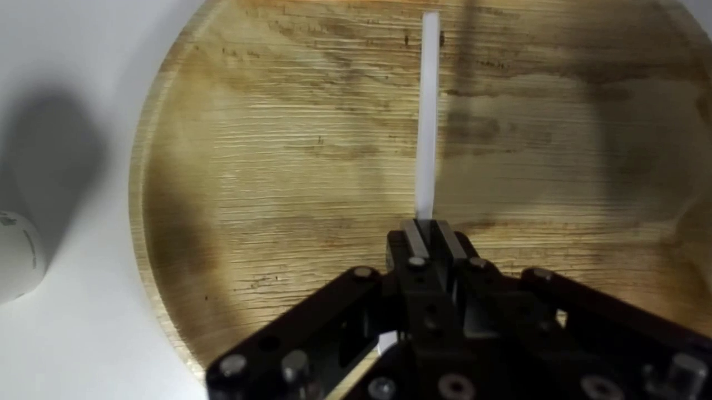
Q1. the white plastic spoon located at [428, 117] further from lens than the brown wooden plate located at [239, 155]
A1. no

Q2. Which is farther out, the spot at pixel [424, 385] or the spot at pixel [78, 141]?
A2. the spot at pixel [78, 141]

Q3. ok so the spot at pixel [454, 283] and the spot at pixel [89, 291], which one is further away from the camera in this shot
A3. the spot at pixel [89, 291]

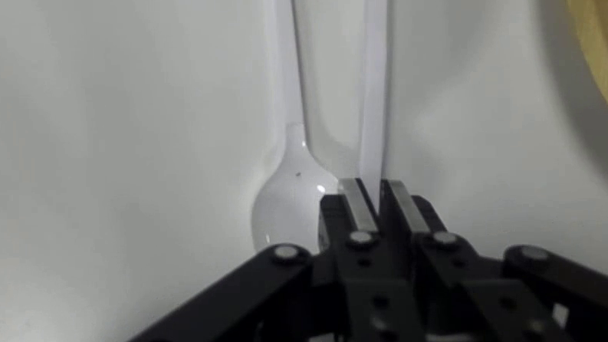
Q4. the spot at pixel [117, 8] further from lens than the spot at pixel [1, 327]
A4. no

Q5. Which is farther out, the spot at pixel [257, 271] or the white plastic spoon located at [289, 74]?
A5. the white plastic spoon located at [289, 74]

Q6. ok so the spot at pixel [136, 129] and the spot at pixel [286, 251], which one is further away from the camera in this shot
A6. the spot at pixel [136, 129]

